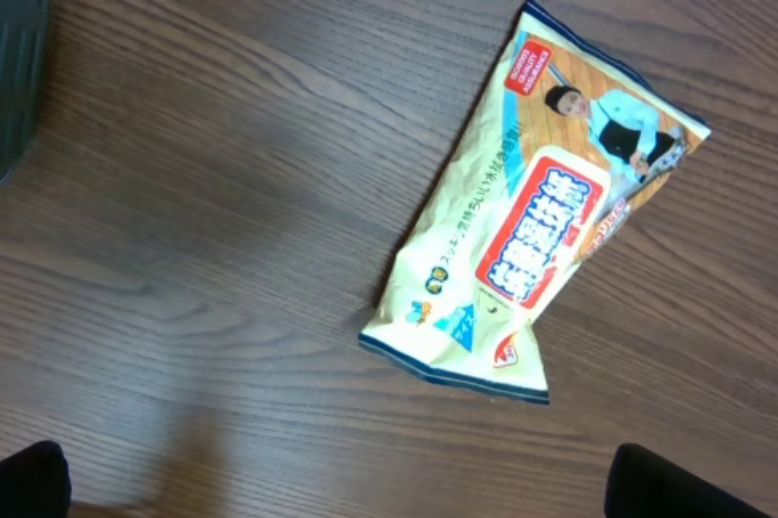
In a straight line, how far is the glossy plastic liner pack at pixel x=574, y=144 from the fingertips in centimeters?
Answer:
approximately 27.9cm
